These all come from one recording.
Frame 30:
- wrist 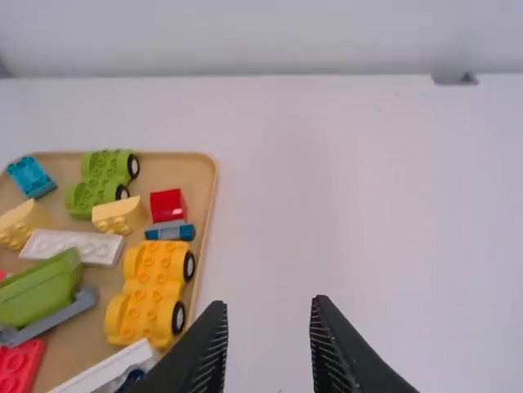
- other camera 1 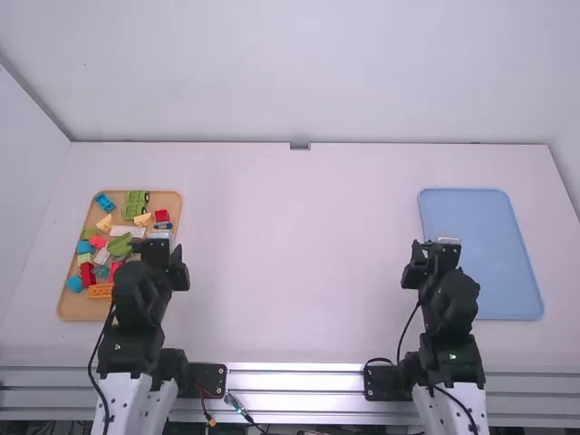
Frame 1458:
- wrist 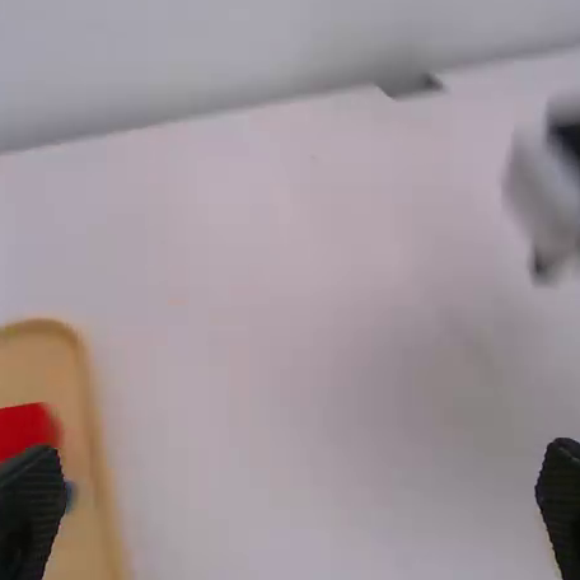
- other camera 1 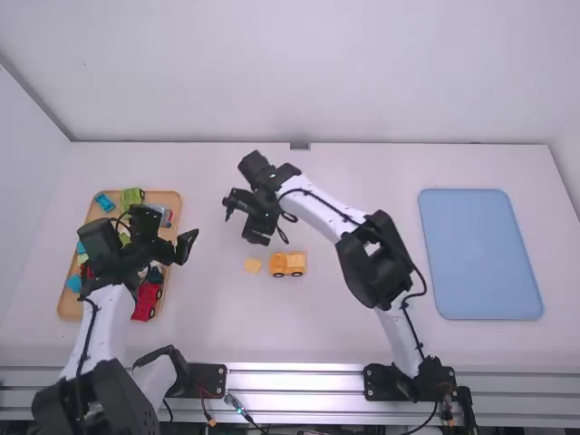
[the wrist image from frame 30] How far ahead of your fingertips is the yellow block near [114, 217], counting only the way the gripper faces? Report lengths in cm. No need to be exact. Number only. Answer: 21
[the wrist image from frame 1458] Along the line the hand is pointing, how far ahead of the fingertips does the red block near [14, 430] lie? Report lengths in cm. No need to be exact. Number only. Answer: 12
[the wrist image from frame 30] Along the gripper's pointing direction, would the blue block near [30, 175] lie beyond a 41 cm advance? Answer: No.
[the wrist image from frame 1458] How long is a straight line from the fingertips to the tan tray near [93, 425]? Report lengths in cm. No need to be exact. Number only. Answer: 22
